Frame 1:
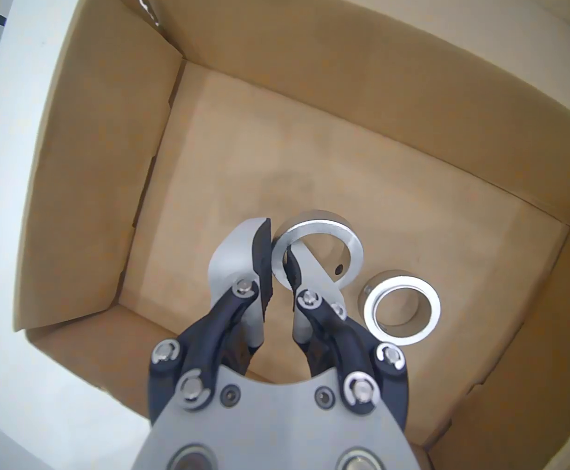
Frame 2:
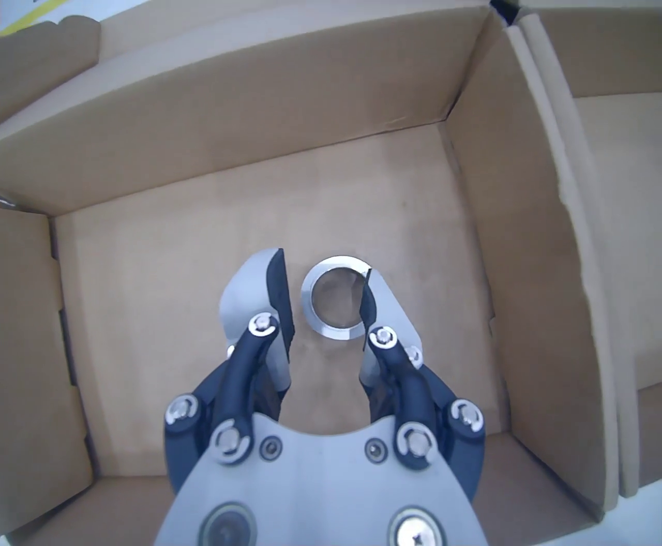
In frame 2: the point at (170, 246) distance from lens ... 6.6 in
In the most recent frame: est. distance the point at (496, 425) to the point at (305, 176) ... 7.8 in
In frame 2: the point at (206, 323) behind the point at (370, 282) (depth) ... 2.0 in
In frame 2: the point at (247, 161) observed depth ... 6.4 in
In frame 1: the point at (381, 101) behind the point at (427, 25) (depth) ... 1.6 in
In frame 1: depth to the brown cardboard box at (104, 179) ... 5.3 in
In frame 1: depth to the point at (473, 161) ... 5.2 in
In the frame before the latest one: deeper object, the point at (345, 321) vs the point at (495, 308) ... the point at (495, 308)
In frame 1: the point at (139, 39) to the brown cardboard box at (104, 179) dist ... 3.4 in
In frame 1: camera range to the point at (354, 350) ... 2.7 in
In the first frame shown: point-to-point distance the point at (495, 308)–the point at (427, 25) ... 6.9 in
